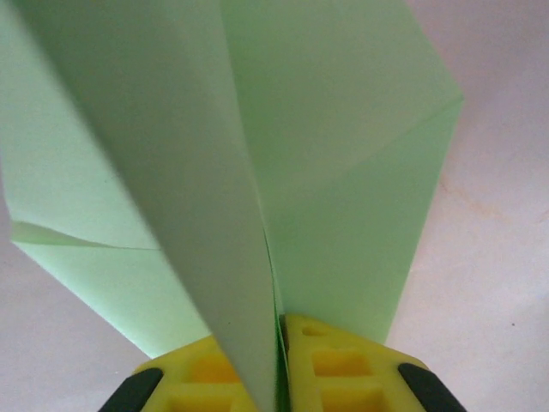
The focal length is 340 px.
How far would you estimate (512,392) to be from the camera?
11.1 cm

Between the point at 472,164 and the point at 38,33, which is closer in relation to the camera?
the point at 38,33

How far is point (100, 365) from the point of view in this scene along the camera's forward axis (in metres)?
0.091

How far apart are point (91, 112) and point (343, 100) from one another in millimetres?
56

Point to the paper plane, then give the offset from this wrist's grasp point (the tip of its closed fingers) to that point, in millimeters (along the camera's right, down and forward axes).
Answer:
[343, 190], offset (16, -39, -8)

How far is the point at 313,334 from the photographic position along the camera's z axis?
0.078 m

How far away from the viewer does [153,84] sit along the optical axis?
0.072 m

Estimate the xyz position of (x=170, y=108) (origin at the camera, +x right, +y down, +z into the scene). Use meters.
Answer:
(-0.023, -0.021, 0.074)

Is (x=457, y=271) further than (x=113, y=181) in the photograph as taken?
Yes

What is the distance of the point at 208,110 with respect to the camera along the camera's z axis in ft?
0.248

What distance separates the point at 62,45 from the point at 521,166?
0.115m

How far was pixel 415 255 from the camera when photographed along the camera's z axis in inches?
3.70

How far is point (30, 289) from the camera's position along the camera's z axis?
0.083 meters

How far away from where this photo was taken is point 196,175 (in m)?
0.078

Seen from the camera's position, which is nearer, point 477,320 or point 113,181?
point 113,181

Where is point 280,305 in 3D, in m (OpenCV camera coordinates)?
(0.001, 0.027, 0.090)

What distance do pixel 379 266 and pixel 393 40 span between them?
57 millimetres
